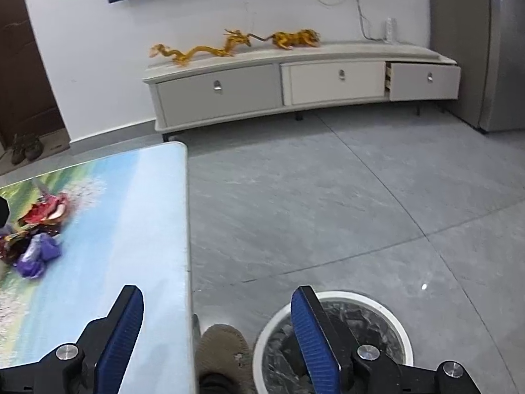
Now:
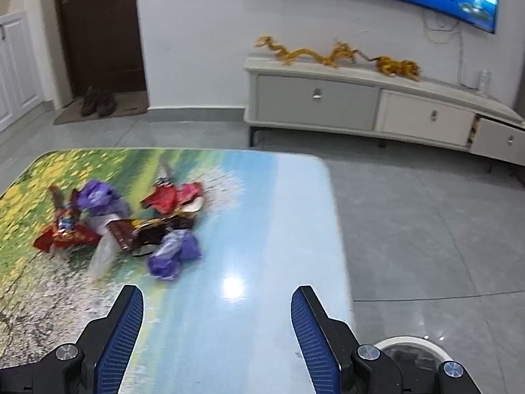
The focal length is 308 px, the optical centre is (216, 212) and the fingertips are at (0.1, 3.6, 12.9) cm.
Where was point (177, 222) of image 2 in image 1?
[43, 230]
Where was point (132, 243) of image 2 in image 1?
[7, 255]
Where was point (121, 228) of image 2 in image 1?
out of view
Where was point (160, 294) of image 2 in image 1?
[30, 291]
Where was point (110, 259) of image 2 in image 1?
out of view
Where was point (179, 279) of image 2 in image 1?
[44, 276]
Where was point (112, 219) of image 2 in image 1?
out of view
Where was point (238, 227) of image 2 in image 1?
[96, 222]
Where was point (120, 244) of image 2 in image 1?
[0, 259]
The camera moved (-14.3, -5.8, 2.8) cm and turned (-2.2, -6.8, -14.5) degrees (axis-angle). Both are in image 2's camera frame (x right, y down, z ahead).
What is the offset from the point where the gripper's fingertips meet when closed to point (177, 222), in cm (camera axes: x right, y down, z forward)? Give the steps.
In image 1: (43, 230)
Lens distortion: too large to triangulate
Depth by eye ≈ 37.3 cm
Right of the camera = (x − centre x) × depth / focal length = (177 − 216) × 37.3 / 308 = -4.7 cm
Down from the camera = (y − centre y) × depth / focal length = (222 − 212) × 37.3 / 308 = 1.2 cm
Offset = (right, down, depth) − fingertips = (-4.7, 1.2, 37.3) − (0.1, 3.6, 12.9) = (-4.8, -2.4, 24.4) cm
Would the fingertips close on that exact spot? no
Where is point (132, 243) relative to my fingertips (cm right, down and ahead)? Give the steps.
In image 1: (7, 255)
Lens distortion: too large to triangulate
Depth by eye ≈ 33.7 cm
Right of the camera ≈ -9.5 cm
Down from the camera ≈ 3.5 cm
Offset = (right, down, depth) − fingertips = (-9.5, 3.5, 33.7) − (0.1, 3.6, 12.9) = (-9.6, -0.1, 20.8) cm
Would the fingertips close on that exact spot? no
